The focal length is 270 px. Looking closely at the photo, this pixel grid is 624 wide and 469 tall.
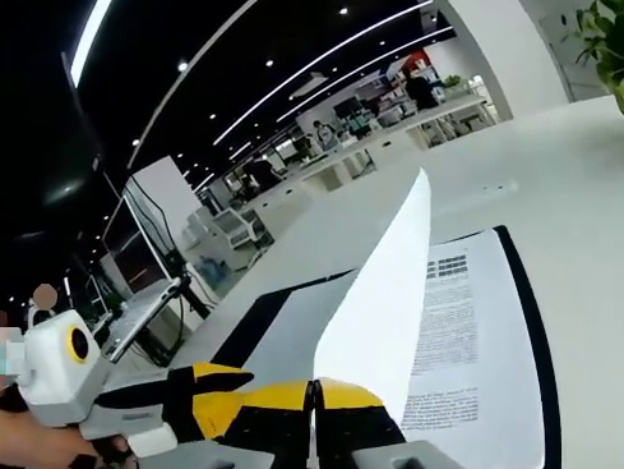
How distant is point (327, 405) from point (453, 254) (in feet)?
0.95

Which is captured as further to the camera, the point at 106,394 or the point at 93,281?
the point at 93,281

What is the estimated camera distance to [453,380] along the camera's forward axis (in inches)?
6.51

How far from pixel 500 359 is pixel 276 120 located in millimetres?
6173

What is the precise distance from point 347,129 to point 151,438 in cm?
614.1

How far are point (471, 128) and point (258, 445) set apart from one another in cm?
445.4

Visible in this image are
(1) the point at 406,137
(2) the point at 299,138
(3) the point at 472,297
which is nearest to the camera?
(3) the point at 472,297

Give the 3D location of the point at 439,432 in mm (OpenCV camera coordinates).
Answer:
(89, 132, 132)

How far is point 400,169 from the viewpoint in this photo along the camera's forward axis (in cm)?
89.4

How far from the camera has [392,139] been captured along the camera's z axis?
2.21m

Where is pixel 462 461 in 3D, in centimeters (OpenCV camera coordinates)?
(9.5, 13.6, 10.1)

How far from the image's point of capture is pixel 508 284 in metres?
0.21

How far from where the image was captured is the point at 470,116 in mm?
3167

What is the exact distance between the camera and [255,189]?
16.677 feet

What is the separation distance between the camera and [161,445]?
0.11 meters

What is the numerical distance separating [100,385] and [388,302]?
22.2 cm

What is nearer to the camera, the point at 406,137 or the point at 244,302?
the point at 244,302

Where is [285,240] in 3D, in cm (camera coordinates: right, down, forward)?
(-8.8, 2.1, 88.4)

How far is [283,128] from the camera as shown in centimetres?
572.0

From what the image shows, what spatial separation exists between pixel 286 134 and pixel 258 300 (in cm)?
564.1

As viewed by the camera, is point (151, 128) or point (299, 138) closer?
point (151, 128)

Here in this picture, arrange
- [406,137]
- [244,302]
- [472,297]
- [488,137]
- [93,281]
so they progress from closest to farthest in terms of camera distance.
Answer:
1. [472,297]
2. [244,302]
3. [488,137]
4. [93,281]
5. [406,137]

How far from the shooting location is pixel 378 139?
7.452 ft
